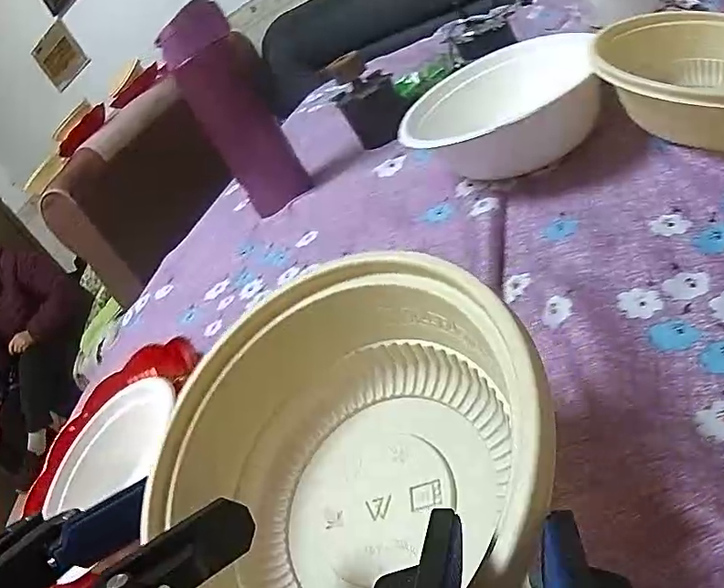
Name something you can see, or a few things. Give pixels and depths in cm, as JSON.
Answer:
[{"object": "white plate", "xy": [111, 432], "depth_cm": 33.7}, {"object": "cream plate", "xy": [354, 453], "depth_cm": 19.3}]

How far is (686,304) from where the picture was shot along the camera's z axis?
0.210m

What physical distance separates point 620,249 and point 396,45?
1512 millimetres

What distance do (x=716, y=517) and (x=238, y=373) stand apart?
0.172 meters

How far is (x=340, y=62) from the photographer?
20.26 inches

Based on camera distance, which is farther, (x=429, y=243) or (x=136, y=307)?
(x=136, y=307)

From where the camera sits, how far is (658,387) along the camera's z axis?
0.188m

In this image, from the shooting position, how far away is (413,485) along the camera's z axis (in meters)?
0.171

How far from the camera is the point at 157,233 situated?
158.2cm

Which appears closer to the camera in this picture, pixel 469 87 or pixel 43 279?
pixel 469 87

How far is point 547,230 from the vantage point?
29.5 centimetres

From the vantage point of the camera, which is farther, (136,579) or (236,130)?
(236,130)

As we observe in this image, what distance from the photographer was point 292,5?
187.0cm

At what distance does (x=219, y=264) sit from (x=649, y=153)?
1.278 feet

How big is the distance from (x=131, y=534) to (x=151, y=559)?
0.187 ft

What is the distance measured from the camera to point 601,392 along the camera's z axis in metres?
0.200

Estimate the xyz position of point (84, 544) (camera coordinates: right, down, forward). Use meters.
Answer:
(-0.107, 0.084, 0.174)

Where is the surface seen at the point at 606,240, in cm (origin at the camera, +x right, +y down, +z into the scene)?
(12.2, -2.9, 26.5)
